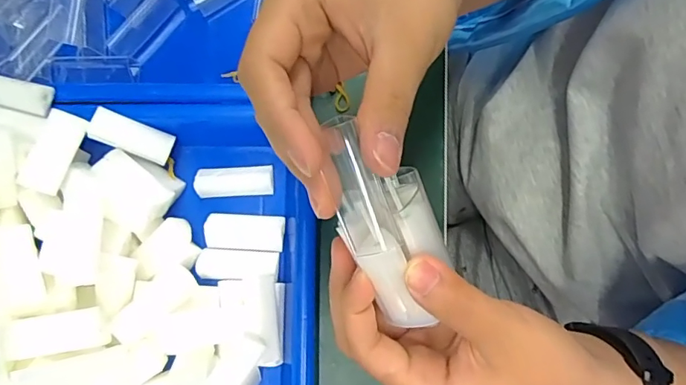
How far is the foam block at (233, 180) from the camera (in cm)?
29.6
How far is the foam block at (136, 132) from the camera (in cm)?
28.8
